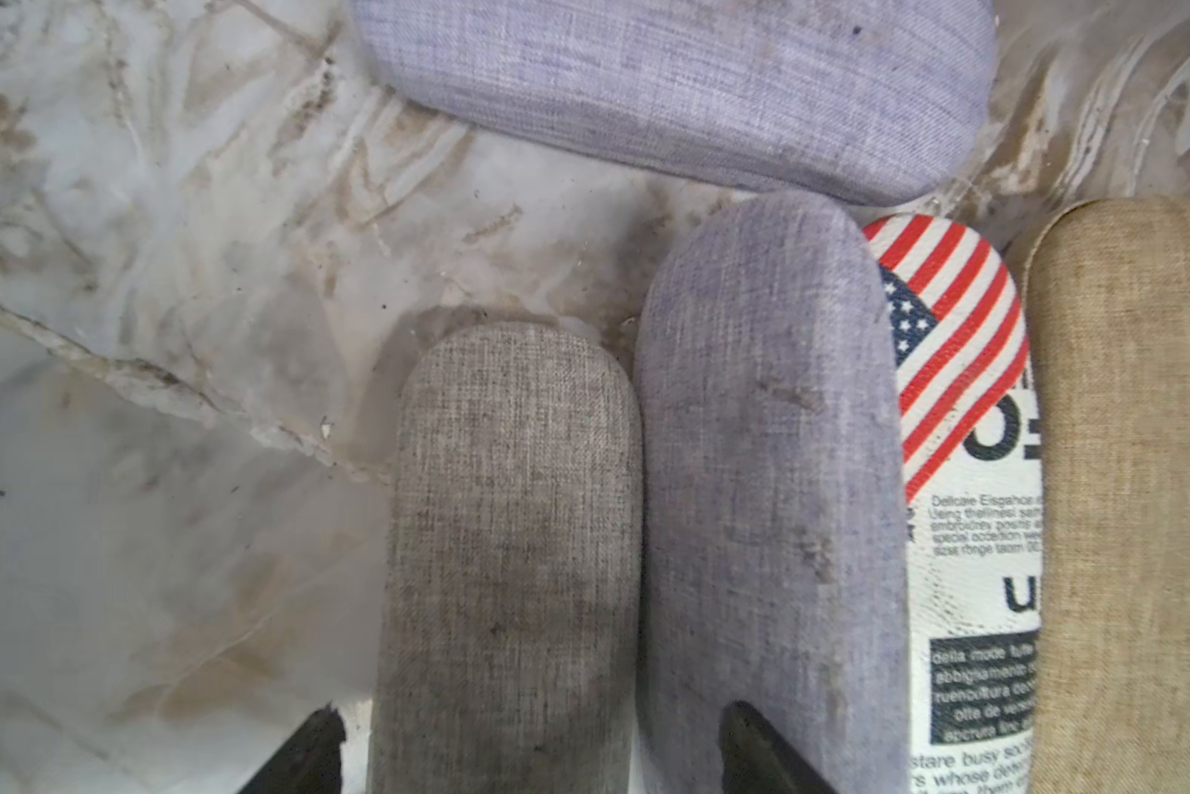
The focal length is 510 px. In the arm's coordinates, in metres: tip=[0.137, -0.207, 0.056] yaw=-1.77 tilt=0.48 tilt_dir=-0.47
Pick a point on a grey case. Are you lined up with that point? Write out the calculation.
Grey case: at (510, 562)
Going straight down, the gripper lands at: (523, 709)
Error right in the image ~ -0.002 m
Error up in the image ~ 0.028 m
Image right, in the arm's axes = (cos(yaw), sin(yaw)) = (cos(-1.77), sin(-1.77)) = (-0.198, -0.980)
Image up, in the arm's axes = (-sin(yaw), cos(yaw)) = (0.980, -0.198)
Move = error right * image right + error up * image up = -0.002 * (-0.198, -0.980) + 0.028 * (0.980, -0.198) = (0.028, -0.004) m
Goal = tip + move = (0.137, -0.207) + (0.028, -0.004) = (0.165, -0.211) m
Distance to move = sqrt(0.028**2 + (-0.004)**2) = 0.028 m
Lined up (within 0.02 m)? 0.028 >= 0.02, so no
